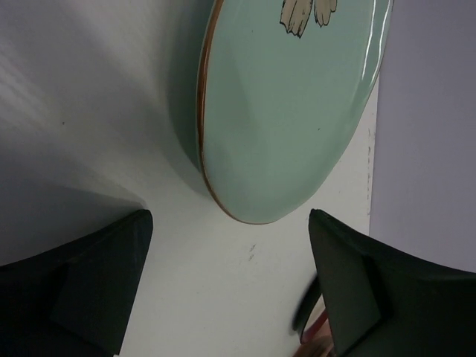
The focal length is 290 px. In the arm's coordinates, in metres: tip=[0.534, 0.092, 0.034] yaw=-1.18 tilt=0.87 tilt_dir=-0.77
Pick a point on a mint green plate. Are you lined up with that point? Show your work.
Mint green plate: at (288, 72)
Going straight down, the gripper lands at: (196, 194)
Error right in the picture: about 0.075 m
Error up in the picture: about 0.054 m
Picture right, in the arm's axes = (cos(yaw), sin(yaw)) = (cos(-1.18), sin(-1.18)) = (0.381, -0.925)
Picture up, in the arm's axes = (-sin(yaw), cos(yaw)) = (0.925, 0.381)
Move = error right * picture right + error up * picture up = 0.075 * (0.381, -0.925) + 0.054 * (0.925, 0.381) = (0.079, -0.049) m
Target = tip + move = (0.534, 0.092) + (0.079, -0.049) = (0.613, 0.043) m
Length of the move = sqrt(0.079^2 + (-0.049)^2) = 0.093 m
Lined up (within 0.02 m)? 0.093 >= 0.02, so no
